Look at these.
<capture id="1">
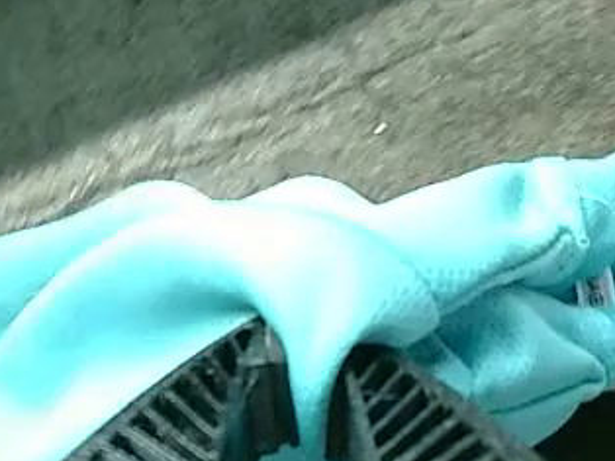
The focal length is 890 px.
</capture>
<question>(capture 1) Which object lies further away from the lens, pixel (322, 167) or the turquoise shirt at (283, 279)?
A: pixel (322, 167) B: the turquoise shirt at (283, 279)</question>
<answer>A</answer>
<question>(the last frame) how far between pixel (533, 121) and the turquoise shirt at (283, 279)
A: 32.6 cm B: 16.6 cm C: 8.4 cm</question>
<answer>B</answer>
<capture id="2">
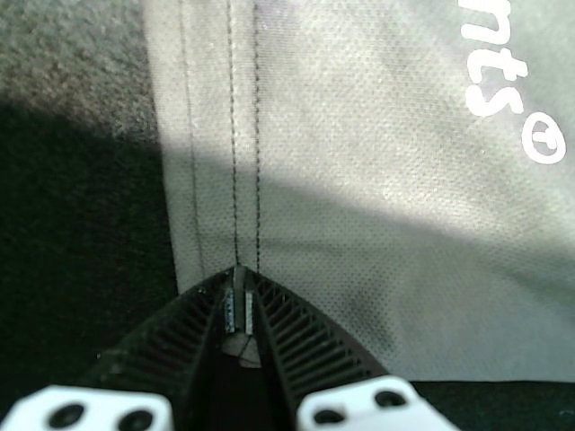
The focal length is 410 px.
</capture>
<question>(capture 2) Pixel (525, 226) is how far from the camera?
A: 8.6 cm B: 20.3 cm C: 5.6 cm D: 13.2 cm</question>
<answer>D</answer>
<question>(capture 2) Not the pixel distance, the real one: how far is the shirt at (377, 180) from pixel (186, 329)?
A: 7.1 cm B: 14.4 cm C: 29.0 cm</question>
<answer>A</answer>
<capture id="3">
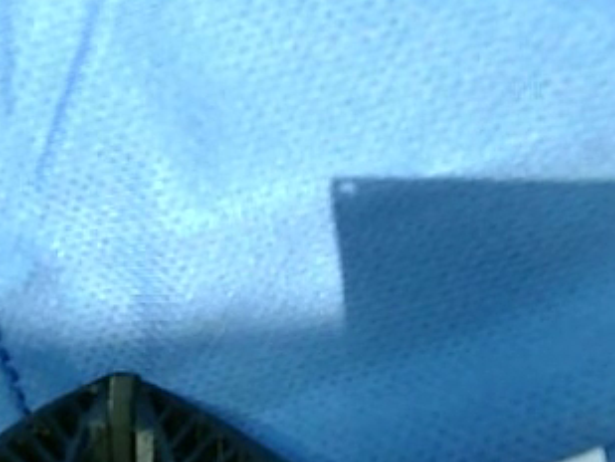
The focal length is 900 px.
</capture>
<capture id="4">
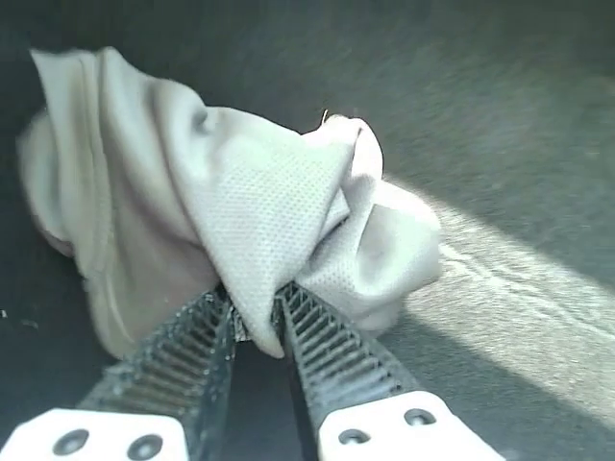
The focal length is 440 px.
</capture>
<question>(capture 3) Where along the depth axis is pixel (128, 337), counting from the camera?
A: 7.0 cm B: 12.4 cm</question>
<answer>B</answer>
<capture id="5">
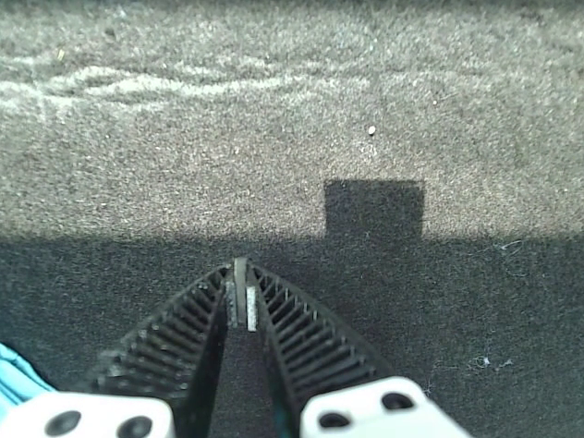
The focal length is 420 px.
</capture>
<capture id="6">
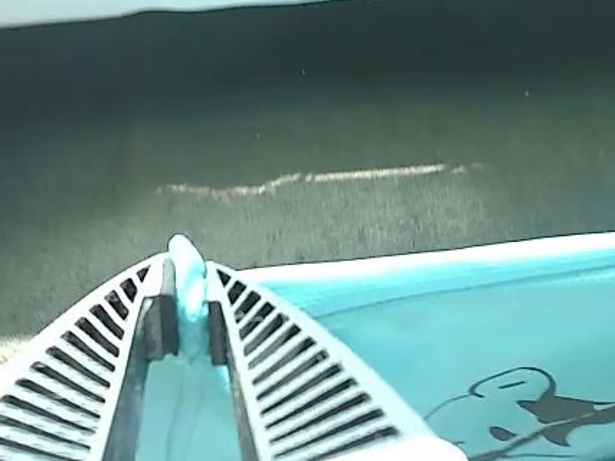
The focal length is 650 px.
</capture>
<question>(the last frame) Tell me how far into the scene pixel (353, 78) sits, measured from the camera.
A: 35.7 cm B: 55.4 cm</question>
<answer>B</answer>
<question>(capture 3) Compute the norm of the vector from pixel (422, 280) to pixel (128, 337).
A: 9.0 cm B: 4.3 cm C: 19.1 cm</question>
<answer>B</answer>
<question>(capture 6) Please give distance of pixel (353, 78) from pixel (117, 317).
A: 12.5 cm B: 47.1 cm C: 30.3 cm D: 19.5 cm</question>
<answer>B</answer>
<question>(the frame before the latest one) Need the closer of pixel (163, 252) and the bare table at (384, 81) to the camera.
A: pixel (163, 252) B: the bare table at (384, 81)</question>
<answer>B</answer>
